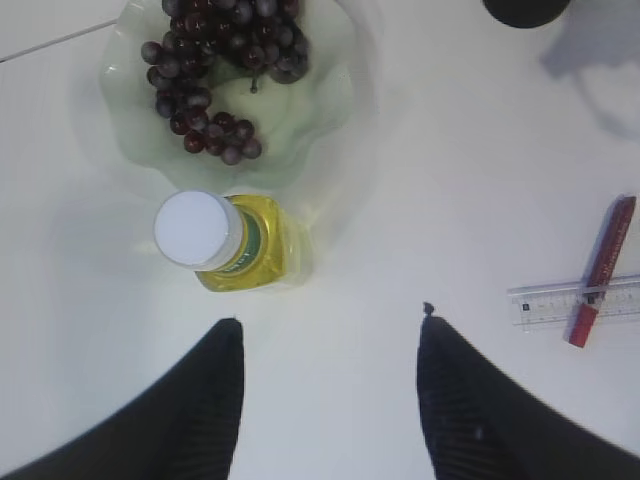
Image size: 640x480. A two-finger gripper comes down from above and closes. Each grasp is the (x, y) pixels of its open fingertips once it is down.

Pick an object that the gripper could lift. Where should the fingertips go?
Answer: [[195, 290], [236, 183]]

